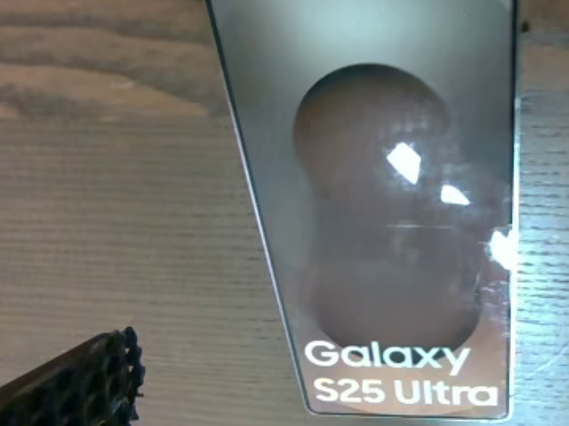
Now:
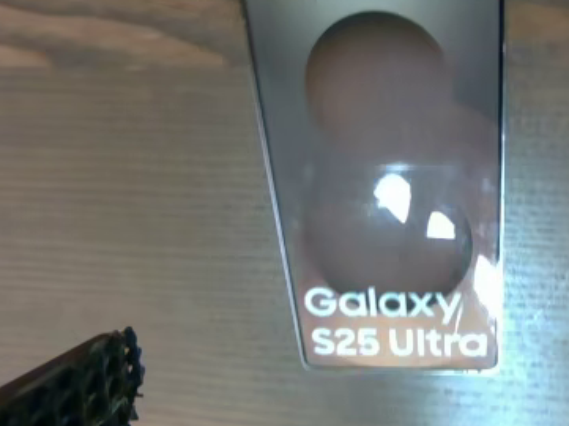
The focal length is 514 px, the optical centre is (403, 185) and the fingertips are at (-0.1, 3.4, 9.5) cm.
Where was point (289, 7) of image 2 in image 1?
[271, 57]
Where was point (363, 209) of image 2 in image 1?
[363, 267]
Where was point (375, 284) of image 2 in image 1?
[379, 339]
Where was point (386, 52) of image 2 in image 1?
[383, 109]
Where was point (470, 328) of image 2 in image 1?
[480, 381]
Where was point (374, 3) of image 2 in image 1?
[368, 56]
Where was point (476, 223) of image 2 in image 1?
[486, 281]
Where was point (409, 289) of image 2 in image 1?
[414, 344]
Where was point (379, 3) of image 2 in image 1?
[374, 56]
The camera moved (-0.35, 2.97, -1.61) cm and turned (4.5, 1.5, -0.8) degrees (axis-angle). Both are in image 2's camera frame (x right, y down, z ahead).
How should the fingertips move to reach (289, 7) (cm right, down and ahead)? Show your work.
Same point in image 1: (271, 57)
Lens distortion: small
Without the rotation = (271, 57) rotated by (-4.5, -1.5, 0.8) degrees = (260, 97)
Disparity in y = 97 - 7 = 90 px
Pixels from centre = 97 - 185 = -88 px
Depth = (focal length * move down - pixels from centre * move ahead) / disparity = (514 * 2.97 - (-88) * (-1.61)) / 90 = (1526.58 - 141.68) / 90 = 1384.9 / 90 = 15.4 cm
Right of the camera = (x - centre x) * depth / focal length = (289 - 403) * 15.4 / 514 = -3.4 cm
Down from the camera = (y - centre y) * depth / focal length = (7 - 185) * 15.4 / 514 = -5.3 cm
From the fingertips = (right, down, depth) - fingertips = (-3.4, -5.3, 15.4) - (-0.1, 3.4, 9.5) = (-3.3, -8.7, 5.9) cm
Between the fingers? no
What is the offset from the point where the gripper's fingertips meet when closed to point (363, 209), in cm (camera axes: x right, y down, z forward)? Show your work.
Same point in image 1: (363, 267)
Lens distortion: small
Without the rotation = (363, 267) rotated by (-4.5, -1.5, 0.8) degrees = (347, 309)
Disparity in y = 309 - 209 = 100 px
Pixels from centre = 309 - 185 = 124 px
Depth = (focal length * move down - pixels from centre * move ahead) / disparity = (514 * 2.97 - 124 * (-1.61)) / 100 = (1526.58 - (-199.64)) / 100 = 1726.22 / 100 = 17.3 cm
Right of the camera = (x - centre x) * depth / focal length = (363 - 403) * 17.3 / 514 = -1.3 cm
Down from the camera = (y - centre y) * depth / focal length = (209 - 185) * 17.3 / 514 = 0.8 cm
From the fingertips = (right, down, depth) - fingertips = (-1.3, 0.8, 17.3) - (-0.1, 3.4, 9.5) = (-1.2, -2.6, 7.8) cm
Between the fingers? no
